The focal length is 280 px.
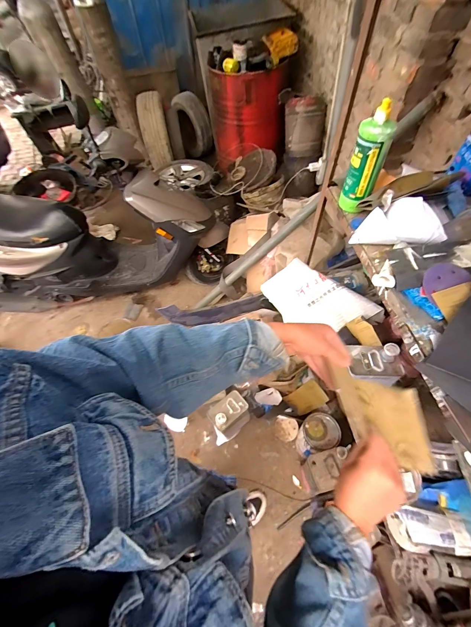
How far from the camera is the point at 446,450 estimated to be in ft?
2.59

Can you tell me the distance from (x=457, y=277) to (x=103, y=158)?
127.2 centimetres

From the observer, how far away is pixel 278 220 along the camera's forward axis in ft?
4.62

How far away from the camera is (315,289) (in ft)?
3.56

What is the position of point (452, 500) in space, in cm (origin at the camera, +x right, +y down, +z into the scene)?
(58.1, 50.0, 74.6)

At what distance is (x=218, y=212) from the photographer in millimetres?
2113

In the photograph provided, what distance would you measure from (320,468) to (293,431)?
343mm

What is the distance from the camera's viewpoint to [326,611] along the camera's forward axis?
0.30 meters

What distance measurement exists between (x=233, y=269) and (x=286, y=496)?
113.6 cm

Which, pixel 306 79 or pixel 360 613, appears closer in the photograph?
pixel 360 613

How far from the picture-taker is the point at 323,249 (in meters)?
1.39

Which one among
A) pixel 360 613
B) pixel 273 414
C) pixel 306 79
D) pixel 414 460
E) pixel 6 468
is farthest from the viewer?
pixel 306 79

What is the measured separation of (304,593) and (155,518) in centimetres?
23.6

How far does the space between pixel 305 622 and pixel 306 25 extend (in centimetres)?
300.7

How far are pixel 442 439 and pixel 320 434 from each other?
450mm

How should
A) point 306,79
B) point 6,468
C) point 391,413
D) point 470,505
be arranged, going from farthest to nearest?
point 306,79 > point 470,505 > point 391,413 > point 6,468

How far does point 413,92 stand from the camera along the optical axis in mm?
1043

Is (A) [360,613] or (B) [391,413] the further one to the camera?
(B) [391,413]

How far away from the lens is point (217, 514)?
0.29m

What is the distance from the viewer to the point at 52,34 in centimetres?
191.9

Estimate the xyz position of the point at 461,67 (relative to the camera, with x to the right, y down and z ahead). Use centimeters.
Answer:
(74.6, -81.3, 92.3)

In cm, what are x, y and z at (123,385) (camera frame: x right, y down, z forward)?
(-13.1, 8.4, 32.6)

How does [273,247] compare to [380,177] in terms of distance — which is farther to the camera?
[273,247]
